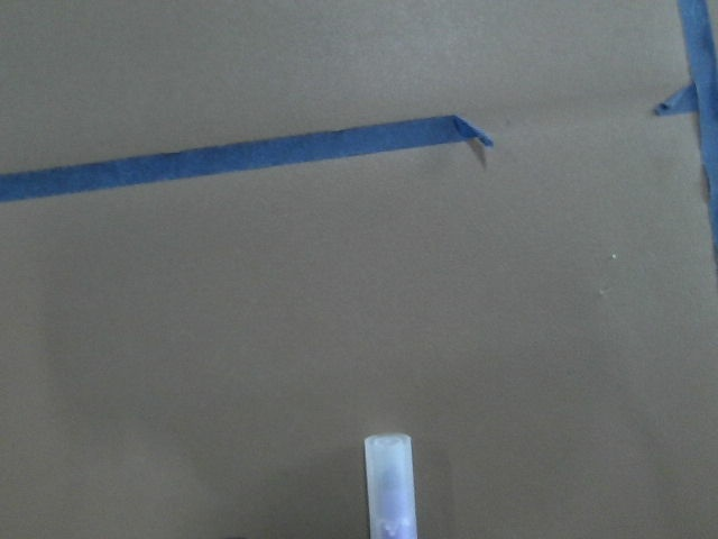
What's the camera's distance to point (525, 289)? I need it in inches. No need to be exact. Answer: 7
Depth reading at point (551, 188)? I need it in inches. No need to be exact. Answer: 7
How far away from the viewer does point (226, 239) sit? I need it in inches. No need to be exact. Answer: 7
Estimate the camera's range to point (614, 445). I need it in inches. No need to be exact. Answer: 7
what is distance of point (513, 467) to the camera
I need it in inches. No need to be exact. Answer: 7
How far is point (663, 506) from me, looking through this camera? I need it in inches. No need to be exact. Answer: 7
Camera-to-point (517, 217) range? I need it in inches. No need to be exact. Answer: 7
If you measured straight from point (663, 506) to point (551, 188) with a ruler, what would you get? I need it in inches. No need to be exact. Answer: 5
